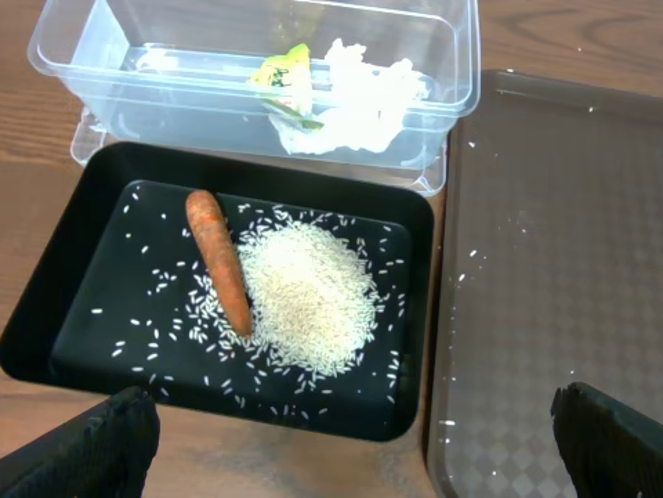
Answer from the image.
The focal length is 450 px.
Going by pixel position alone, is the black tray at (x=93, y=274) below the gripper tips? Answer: No
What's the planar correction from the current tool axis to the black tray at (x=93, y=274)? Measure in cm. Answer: Left: 19.9 cm; down: 9.6 cm
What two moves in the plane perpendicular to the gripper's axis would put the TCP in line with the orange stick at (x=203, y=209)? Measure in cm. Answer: Left: 11.4 cm; down: 5.2 cm
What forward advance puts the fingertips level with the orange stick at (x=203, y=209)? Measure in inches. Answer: 9.9 in
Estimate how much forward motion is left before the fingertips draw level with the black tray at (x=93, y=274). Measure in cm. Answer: 22.8 cm
